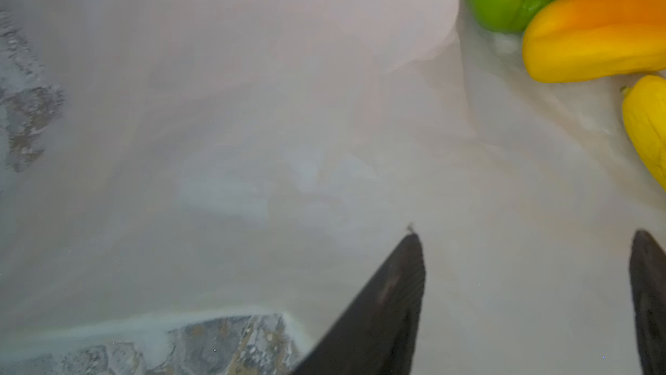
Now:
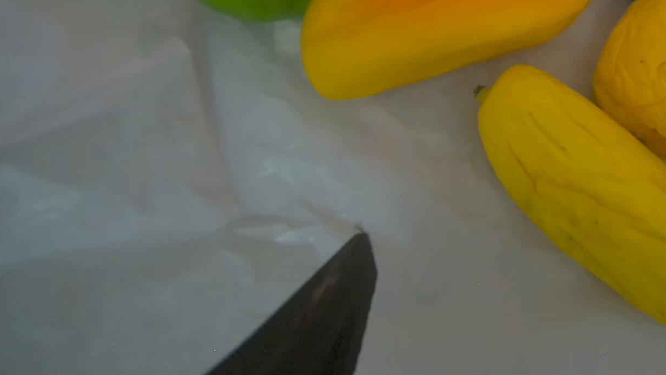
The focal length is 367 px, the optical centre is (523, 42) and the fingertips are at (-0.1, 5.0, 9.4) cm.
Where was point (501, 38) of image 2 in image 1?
[643, 55]
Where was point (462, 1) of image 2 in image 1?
[621, 27]
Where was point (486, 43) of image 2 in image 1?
[633, 56]
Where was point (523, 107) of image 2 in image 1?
[657, 95]
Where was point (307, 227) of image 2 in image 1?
[510, 153]
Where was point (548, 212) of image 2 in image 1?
out of view
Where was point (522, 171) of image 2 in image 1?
[655, 136]
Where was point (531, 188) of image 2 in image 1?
[661, 147]
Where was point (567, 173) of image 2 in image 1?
out of view
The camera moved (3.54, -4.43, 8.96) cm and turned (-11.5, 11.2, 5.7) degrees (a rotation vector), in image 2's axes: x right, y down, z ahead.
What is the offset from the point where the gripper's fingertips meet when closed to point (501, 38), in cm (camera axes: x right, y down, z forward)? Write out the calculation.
Match in image 1: (643, 55)
Lens distortion: small
Without the rotation = (643, 55) rotated by (11.5, -11.2, -5.7) degrees = (566, -27)
Shift in x = 566 - 501 = 65 px
Pixels from centre = 566 - 523 = 43 px
Depth = (focal length · move right - pixels from centre · move ahead) / shift = (367 · 3.54 - 43 · 8.96) / 65 = (1299.18 - 385.28) / 65 = 913.9 / 65 = 14.1 cm
Right of the camera = (x - centre x) · depth / focal length = (501 - 523) · 14.1 / 367 = -0.8 cm
Down from the camera = (y - centre y) · depth / focal length = (38 - 42) · 14.1 / 367 = -0.2 cm
From the fingertips = (right, down, depth) - fingertips = (-0.8, -0.2, 14.1) - (-0.1, 5.0, 9.4) = (-0.7, -5.2, 4.7) cm
If I closed now, would that point be between the fingertips? no
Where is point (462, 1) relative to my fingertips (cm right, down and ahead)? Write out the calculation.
Match in image 1: (621, 27)
Lens distortion: small
Without the rotation = (621, 27) rotated by (11.5, -11.2, -5.7) degrees = (543, -53)
Shift in x = 543 - 462 = 81 px
Pixels from centre = 543 - 523 = 20 px
Depth = (focal length · move right - pixels from centre · move ahead) / shift = (367 · 3.54 - 20 · 8.96) / 81 = (1299.18 - 179.2) / 81 = 1119.98 / 81 = 13.8 cm
Right of the camera = (x - centre x) · depth / focal length = (462 - 523) · 13.8 / 367 = -2.3 cm
Down from the camera = (y - centre y) · depth / focal length = (1 - 42) · 13.8 / 367 = -1.5 cm
From the fingertips = (right, down, depth) - fingertips = (-2.3, -1.5, 13.8) - (-0.1, 5.0, 9.4) = (-2.2, -6.5, 4.4) cm
If I closed now, would that point be between the fingertips? no
